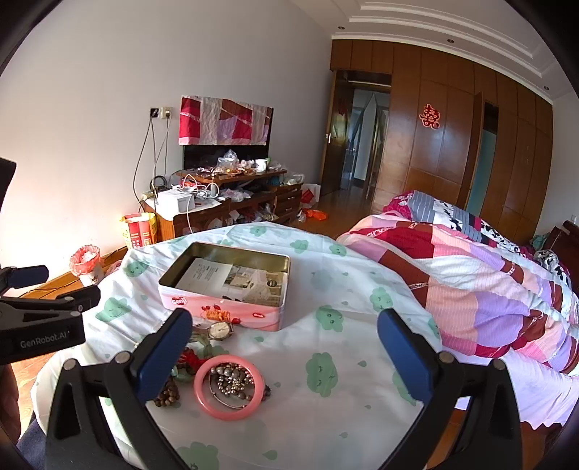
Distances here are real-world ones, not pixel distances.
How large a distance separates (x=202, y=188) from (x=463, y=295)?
1494 millimetres

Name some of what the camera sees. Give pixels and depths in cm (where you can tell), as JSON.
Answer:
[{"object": "wristwatch", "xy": [219, 331], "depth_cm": 28.7}, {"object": "pink bangle", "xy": [232, 388]}, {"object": "patchwork quilt", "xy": [489, 275]}, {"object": "pink open tin", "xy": [224, 307], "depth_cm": 29.7}]

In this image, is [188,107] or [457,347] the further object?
[188,107]

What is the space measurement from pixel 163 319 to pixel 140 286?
89mm

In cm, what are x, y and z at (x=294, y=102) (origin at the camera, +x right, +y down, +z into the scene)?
(14.2, -168.2, 220.6)

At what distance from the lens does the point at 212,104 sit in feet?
4.248

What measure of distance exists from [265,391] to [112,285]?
31.3 cm

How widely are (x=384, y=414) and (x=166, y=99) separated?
1.818 metres

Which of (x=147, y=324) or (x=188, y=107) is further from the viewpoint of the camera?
(x=188, y=107)

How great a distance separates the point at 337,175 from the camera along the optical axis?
3749mm

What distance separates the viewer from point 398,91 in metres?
2.104

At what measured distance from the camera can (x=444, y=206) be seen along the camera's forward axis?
1432mm

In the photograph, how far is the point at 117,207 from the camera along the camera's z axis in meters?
1.195

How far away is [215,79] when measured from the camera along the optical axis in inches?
53.13

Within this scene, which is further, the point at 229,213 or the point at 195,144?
the point at 229,213

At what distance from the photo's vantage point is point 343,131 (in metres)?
3.324

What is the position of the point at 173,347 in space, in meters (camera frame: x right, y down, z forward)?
(-0.047, 0.044, 0.081)

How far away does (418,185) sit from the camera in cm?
247.1
